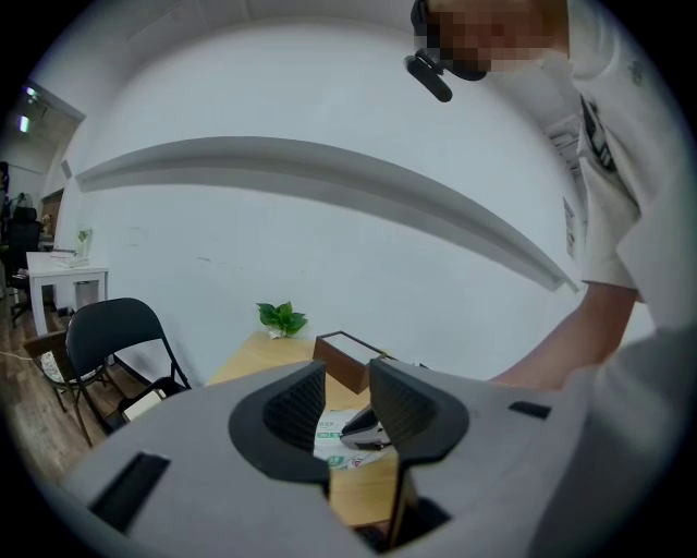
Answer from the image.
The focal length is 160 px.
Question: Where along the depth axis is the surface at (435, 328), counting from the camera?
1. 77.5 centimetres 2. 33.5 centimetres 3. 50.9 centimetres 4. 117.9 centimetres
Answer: 1

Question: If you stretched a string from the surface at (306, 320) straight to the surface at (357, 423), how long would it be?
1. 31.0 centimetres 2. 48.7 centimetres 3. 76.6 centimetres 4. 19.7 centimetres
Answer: 2

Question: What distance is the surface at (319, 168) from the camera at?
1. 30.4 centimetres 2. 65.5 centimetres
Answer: 2

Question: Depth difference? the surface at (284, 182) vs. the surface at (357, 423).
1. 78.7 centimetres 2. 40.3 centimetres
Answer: 2

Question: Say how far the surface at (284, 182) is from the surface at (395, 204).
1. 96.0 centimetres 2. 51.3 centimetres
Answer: 2

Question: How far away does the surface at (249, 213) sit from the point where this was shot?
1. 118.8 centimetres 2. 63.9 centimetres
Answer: 2

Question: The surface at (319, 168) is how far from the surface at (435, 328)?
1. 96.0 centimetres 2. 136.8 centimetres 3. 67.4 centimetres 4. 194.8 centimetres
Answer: 1

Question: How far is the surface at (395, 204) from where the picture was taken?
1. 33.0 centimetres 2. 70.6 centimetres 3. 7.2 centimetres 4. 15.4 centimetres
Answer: 2

